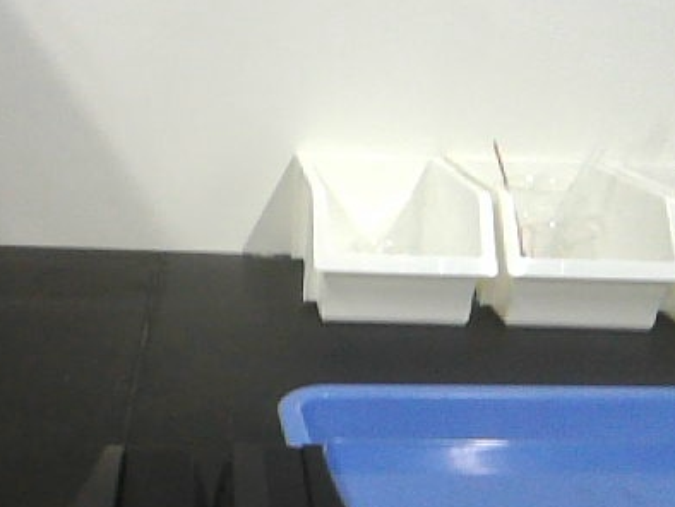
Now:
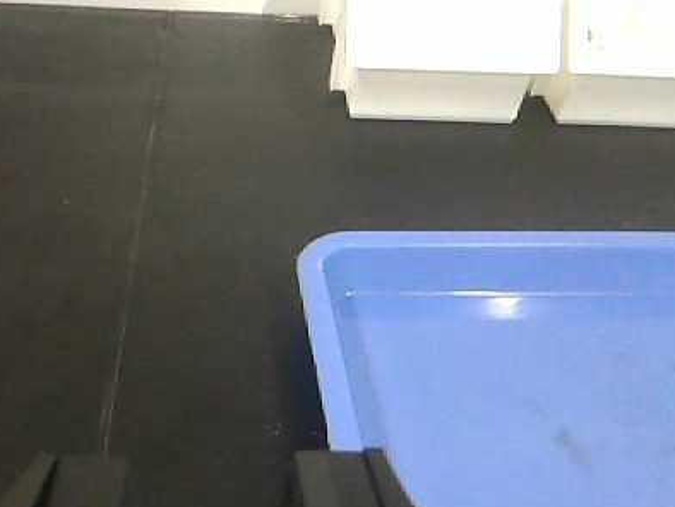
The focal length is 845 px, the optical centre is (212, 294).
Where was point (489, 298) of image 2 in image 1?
[457, 445]
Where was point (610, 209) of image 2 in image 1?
[560, 385]
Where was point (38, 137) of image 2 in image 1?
[42, 335]
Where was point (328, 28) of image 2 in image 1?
[299, 260]
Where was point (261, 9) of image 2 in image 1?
[240, 249]
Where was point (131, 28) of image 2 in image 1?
[126, 262]
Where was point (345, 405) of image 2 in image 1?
hidden
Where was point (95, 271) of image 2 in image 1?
[92, 428]
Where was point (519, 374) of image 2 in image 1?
[489, 501]
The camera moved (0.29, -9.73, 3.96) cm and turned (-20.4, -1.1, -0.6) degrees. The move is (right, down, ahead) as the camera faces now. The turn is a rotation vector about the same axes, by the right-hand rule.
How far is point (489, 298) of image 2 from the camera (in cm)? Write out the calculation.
Match in image 1: (457, 445)
Lens distortion: small
Corrected for the turn = (457, 445) rotated by (20.4, 1.1, 0.6) degrees = (475, 144)
Shift in y = 144 − 298 = -154 px
Pixels from centre = 144 − 294 = -150 px
Depth = (focal length × move down − pixels from centre × move ahead) / shift = (845 × (-9.73) − (-150) × 3.96) / (-154) = (-8221.85 − (-594)) / (-154) = -7627.85 / (-154) = 49.5 cm
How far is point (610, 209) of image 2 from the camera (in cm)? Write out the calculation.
Match in image 1: (560, 385)
Lens distortion: small
Corrected for the turn = (560, 385) rotated by (20.4, 1.1, 0.6) degrees = (589, 83)
Shift in y = 83 − 209 = -126 px
Pixels from centre = 83 − 294 = -211 px
Depth = (focal length × move down − pixels from centre × move ahead) / shift = (845 × (-9.73) − (-211) × 3.96) / (-126) = (-8221.85 − (-835.56)) / (-126) = -7386.29 / (-126) = 58.6 cm
